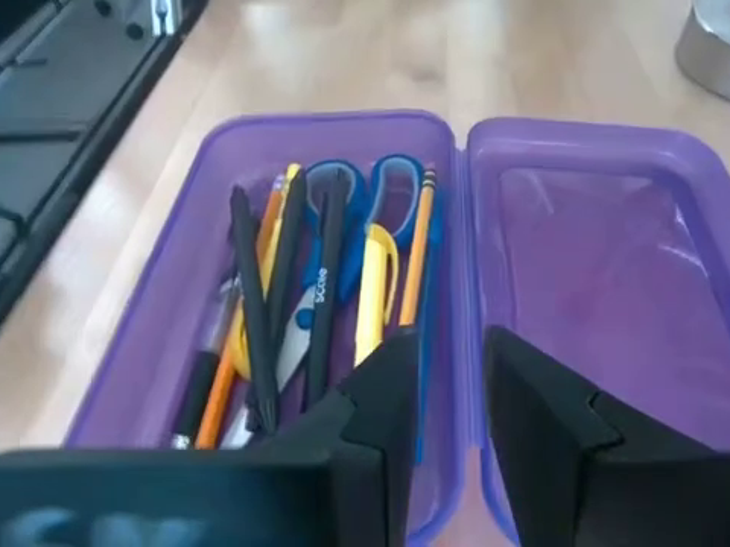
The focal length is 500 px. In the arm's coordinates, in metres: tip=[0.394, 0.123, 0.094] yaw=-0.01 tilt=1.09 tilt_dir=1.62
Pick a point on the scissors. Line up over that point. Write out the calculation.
Scissors: pixel (353, 186)
Where the gripper would land: (465, 492)
Error right in the image ≈ -0.050 m
Error up in the image ≈ 0.158 m
Image right, in the arm's axes = (cos(yaw), sin(yaw)) = (cos(-0.01), sin(-0.01)) = (1.000, -0.010)
Image up, in the arm's axes = (-sin(yaw), cos(yaw)) = (0.010, 1.000)
Move = error right × image right + error up × image up = -0.050 × (1.000, -0.010) + 0.158 × (0.010, 1.000) = (-0.048, 0.159) m
Goal = tip + move = (0.394, 0.123) + (-0.048, 0.159) = (0.346, 0.282) m
Length of the move = √((-0.048)² + 0.159²) = 0.166 m
Lined up already (within 0.02 m)? 0.166 ≥ 0.02, so no
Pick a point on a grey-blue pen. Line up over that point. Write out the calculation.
Grey-blue pen: pixel (326, 289)
Where the gripper would land: (465, 492)
Error right in the image ≈ -0.057 m
Error up in the image ≈ 0.086 m
Image right, in the arm's axes = (cos(yaw), sin(yaw)) = (cos(-0.01), sin(-0.01)) = (1.000, -0.010)
Image up, in the arm's axes = (-sin(yaw), cos(yaw)) = (0.010, 1.000)
Move = error right × image right + error up × image up = -0.057 × (1.000, -0.010) + 0.086 × (0.010, 1.000) = (-0.056, 0.087) m
Goal = tip + move = (0.394, 0.123) + (-0.056, 0.087) = (0.338, 0.210) m
Length of the move = √((-0.056)² + 0.087²) = 0.103 m
Lined up already (within 0.02 m)? 0.103 ≥ 0.02, so no
